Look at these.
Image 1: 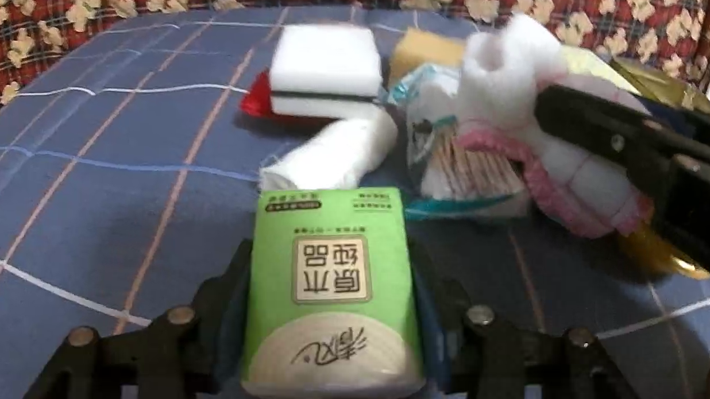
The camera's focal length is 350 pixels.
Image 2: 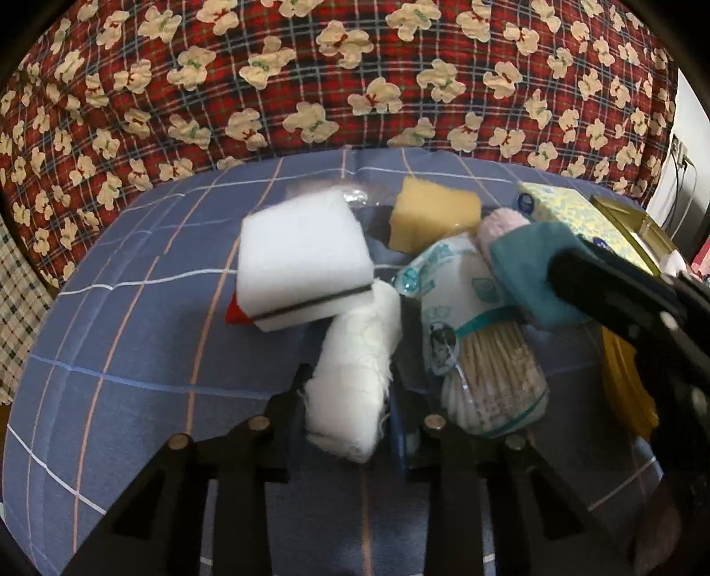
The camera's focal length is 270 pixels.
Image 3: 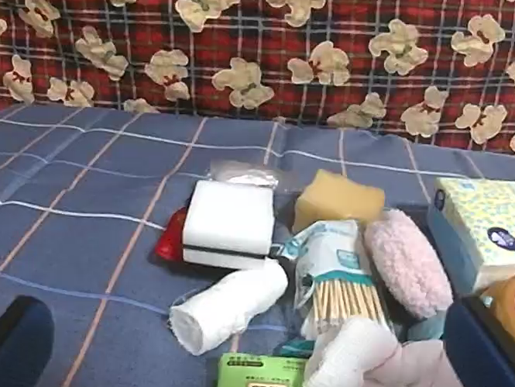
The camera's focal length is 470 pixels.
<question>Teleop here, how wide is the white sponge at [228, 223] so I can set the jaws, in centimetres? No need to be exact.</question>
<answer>5 centimeters</answer>
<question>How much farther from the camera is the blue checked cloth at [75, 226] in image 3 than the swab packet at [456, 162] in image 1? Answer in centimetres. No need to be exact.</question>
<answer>21 centimeters</answer>
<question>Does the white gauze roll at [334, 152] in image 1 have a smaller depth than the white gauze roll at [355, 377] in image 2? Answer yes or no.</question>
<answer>no</answer>
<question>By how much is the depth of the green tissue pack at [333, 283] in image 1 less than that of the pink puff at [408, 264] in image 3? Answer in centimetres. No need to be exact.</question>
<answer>18 centimeters</answer>
